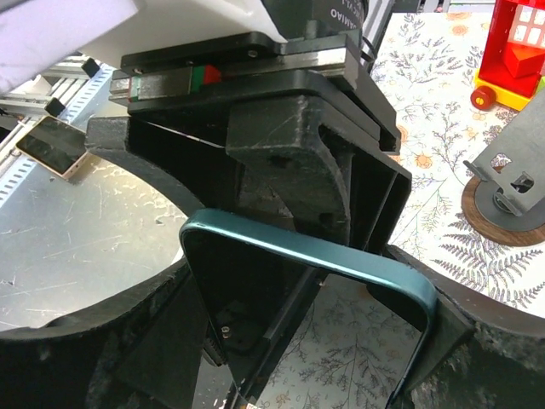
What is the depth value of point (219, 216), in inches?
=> 4.0 inches.
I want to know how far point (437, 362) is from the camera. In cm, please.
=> 8.7 centimetres.
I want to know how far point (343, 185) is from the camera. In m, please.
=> 0.101 metres.
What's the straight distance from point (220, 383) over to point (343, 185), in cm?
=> 31.2 centimetres.
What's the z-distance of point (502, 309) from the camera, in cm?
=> 7.9 centimetres.
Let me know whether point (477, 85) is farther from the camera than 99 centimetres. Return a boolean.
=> False
